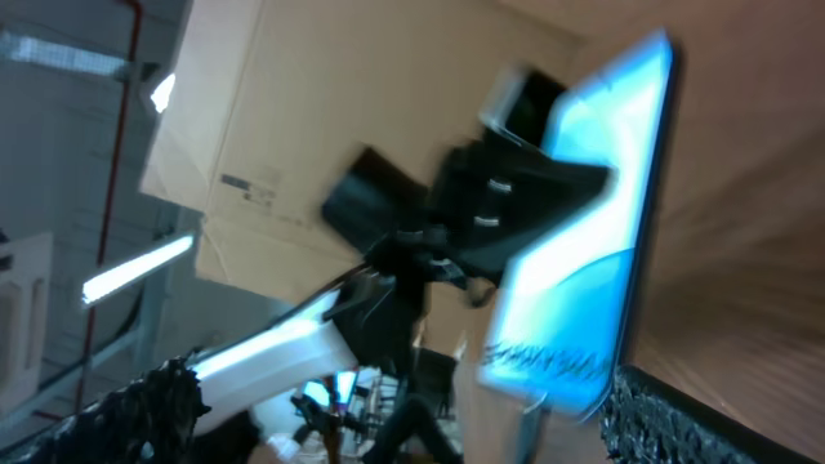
How much approach distance remains between the fingertips and the phone at (554,348)?
A: 1.6 inches B: 2.3 inches C: 3.2 inches D: 4.7 inches
B
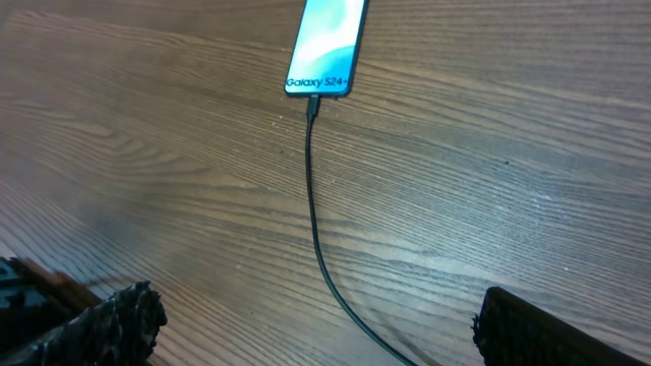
How much approach distance remains between the fingertips and the phone at (327,47)?
A: 7.3 inches B: 12.4 inches
B
